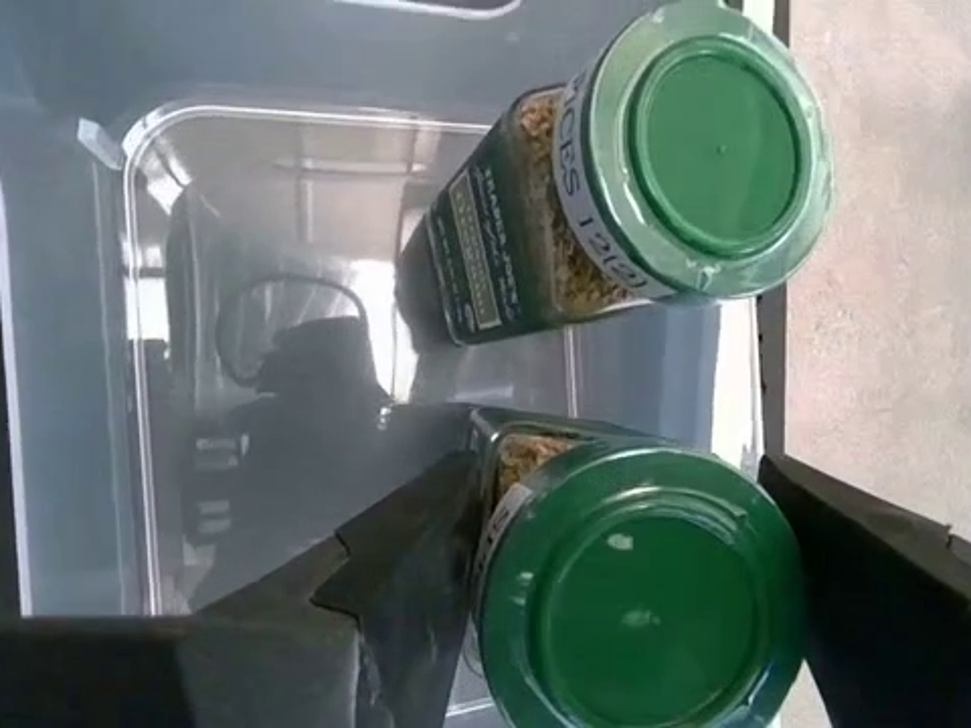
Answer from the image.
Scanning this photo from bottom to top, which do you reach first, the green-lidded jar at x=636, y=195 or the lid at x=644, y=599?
the lid
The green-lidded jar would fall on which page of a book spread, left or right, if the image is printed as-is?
right
